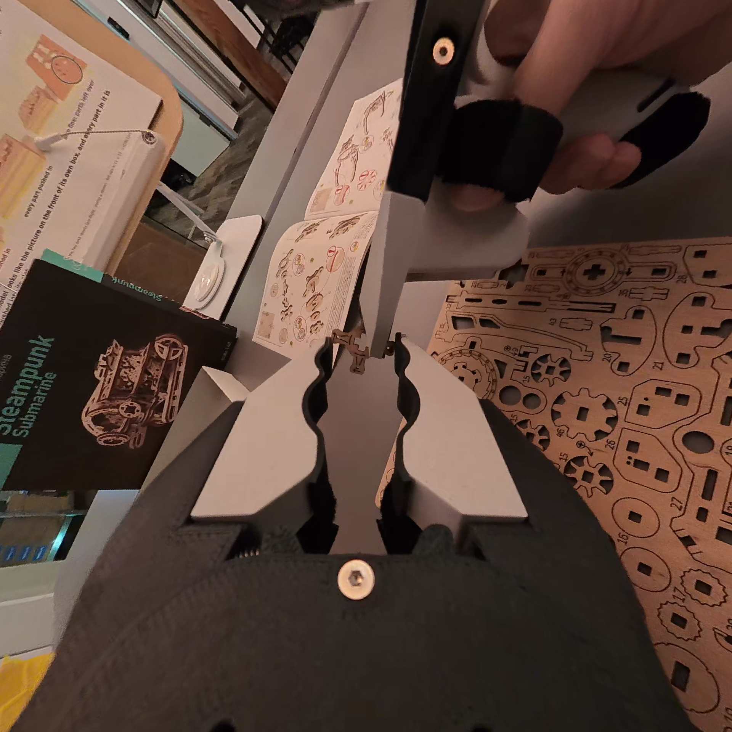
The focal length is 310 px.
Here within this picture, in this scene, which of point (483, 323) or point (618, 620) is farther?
point (483, 323)

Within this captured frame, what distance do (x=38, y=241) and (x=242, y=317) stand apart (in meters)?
0.190

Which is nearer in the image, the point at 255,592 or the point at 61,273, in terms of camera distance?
the point at 255,592

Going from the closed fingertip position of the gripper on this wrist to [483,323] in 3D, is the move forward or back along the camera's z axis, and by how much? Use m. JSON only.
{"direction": "forward", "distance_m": 0.021}

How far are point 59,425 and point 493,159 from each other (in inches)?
14.51

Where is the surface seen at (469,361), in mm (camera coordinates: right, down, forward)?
(58, -2, 172)

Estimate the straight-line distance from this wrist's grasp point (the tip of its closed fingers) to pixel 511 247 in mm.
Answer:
73

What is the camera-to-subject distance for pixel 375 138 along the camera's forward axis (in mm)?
303

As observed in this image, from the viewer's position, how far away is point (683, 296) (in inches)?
4.87

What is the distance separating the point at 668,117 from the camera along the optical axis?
114mm

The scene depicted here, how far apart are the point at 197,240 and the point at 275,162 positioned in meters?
3.400

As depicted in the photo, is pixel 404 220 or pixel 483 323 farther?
pixel 483 323

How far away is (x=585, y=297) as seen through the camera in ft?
0.478

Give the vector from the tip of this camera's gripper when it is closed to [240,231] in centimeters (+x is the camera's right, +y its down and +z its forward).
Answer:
(-18.4, -18.3, 30.1)

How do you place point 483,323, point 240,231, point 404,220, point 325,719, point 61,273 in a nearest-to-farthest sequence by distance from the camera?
1. point 325,719
2. point 404,220
3. point 483,323
4. point 61,273
5. point 240,231

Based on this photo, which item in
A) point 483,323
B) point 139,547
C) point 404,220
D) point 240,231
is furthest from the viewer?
point 240,231

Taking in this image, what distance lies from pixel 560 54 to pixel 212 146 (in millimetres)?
4743

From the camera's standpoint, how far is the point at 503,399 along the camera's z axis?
15.6cm

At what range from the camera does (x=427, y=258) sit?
0.118 m

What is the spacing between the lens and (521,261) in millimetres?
172

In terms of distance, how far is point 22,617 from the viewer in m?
2.158

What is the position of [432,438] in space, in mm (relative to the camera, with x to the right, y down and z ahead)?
(18, 19, 81)

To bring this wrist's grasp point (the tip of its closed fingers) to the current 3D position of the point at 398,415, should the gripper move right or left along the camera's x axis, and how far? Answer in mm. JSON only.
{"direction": "right", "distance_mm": 21}

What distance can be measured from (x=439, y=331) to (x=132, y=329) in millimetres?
281

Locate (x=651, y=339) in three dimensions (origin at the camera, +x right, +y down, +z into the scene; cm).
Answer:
(11.7, -1.1, 12.6)

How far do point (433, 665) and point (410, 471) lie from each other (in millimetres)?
35

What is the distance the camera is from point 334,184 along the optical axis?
12.75 inches
